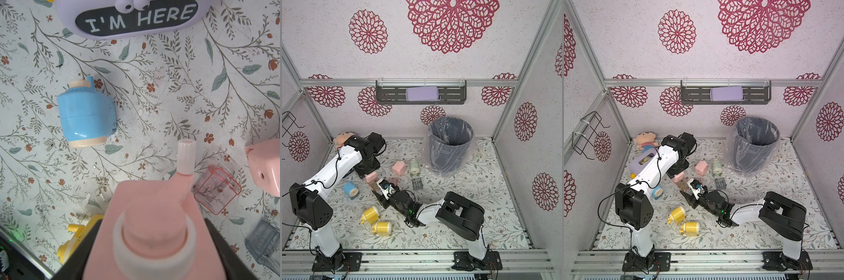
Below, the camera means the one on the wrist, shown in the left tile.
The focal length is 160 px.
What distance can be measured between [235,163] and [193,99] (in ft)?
0.419

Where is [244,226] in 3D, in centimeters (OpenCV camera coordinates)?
(18.9, 14.8, 26.5)

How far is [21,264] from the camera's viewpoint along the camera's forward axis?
32.3 centimetres

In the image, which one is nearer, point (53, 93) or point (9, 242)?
point (53, 93)

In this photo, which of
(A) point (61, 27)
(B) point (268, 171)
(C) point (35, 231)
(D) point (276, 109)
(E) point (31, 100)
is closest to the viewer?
(B) point (268, 171)

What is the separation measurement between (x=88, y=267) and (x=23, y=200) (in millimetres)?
327

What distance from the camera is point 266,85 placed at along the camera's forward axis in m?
0.235

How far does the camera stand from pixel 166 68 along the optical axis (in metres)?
0.256

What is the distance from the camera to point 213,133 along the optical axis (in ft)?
0.839

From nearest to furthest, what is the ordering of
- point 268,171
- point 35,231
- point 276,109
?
point 268,171 → point 276,109 → point 35,231

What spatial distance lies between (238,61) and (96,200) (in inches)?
13.07

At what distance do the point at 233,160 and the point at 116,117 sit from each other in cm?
21.6

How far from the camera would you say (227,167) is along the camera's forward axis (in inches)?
10.17

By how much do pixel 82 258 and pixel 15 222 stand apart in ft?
1.149

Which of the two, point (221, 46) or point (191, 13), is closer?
point (191, 13)

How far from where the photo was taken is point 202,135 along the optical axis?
0.259 metres

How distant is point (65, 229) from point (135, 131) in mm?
217

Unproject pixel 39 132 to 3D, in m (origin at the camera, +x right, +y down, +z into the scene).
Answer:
(-0.174, -0.013, 0.299)

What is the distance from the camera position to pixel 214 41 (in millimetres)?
240

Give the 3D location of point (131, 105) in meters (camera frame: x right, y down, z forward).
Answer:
(-0.014, -0.055, 0.271)

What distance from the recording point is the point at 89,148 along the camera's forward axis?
29.0 centimetres

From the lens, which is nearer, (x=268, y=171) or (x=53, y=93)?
(x=268, y=171)

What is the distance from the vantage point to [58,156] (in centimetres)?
30.0
